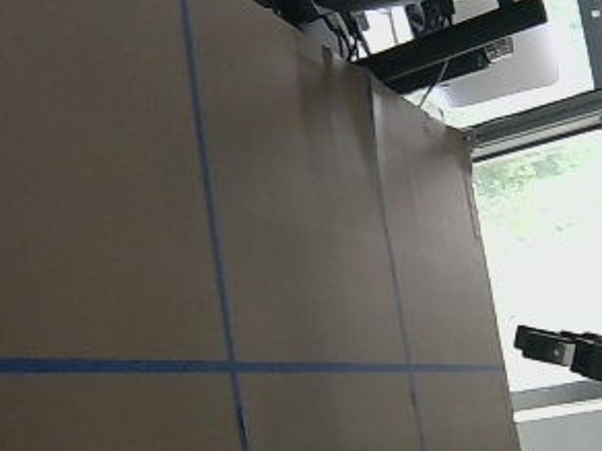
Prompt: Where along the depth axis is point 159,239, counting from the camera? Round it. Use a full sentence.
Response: Point 159,239 is at a depth of 81 cm.

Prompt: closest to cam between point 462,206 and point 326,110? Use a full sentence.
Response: When point 462,206 and point 326,110 are compared by distance to the camera, the closer is point 326,110.

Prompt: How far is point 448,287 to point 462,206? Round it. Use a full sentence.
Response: The estimated distance from point 462,206 to point 448,287 is 19 cm.

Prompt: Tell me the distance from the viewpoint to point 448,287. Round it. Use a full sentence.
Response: The distance from the camera to point 448,287 is 138 cm.

